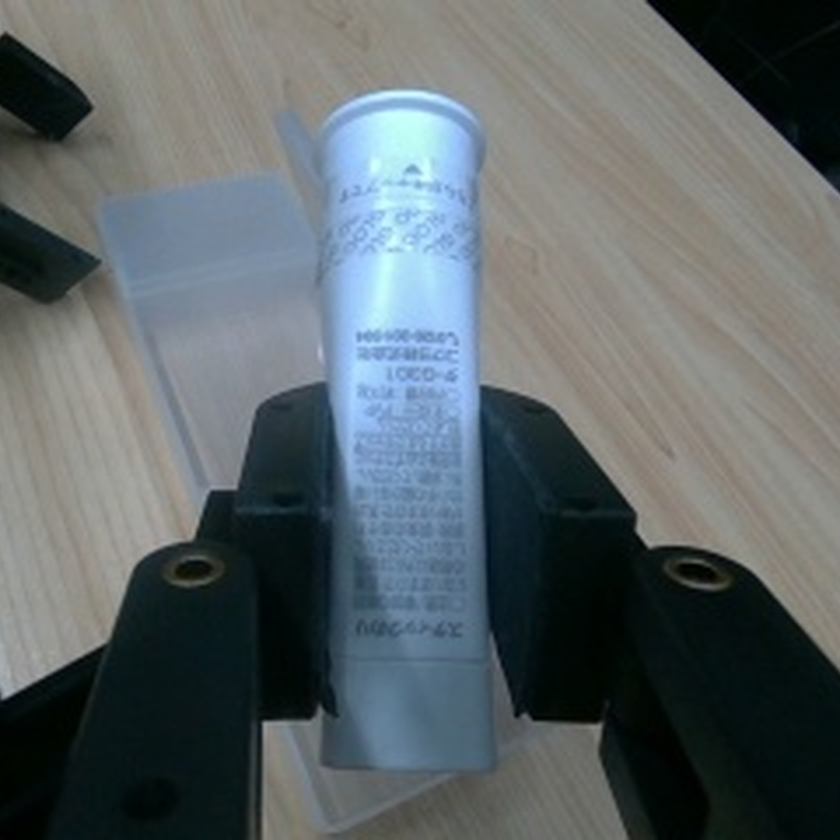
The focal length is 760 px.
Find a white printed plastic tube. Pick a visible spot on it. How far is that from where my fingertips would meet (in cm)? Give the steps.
Where the fingertips would meet: at (384, 463), depth ~ 11.2 cm
White printed plastic tube: at (400, 138), depth ~ 11.0 cm
Ahead = object depth - fingertip depth = 11.0 - 11.2 = -0.2 cm
Right of the fingertips ~ 0.2 cm
Down from the fingertips ~ -4.7 cm
Total distance = sqrt(ahead**2 + right**2 + down**2) = sqrt((-0.2)**2 + 0.2**2 + (-4.7)**2) = 4.7 cm
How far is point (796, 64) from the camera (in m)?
1.273
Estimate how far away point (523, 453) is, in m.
0.085
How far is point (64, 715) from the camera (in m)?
0.067
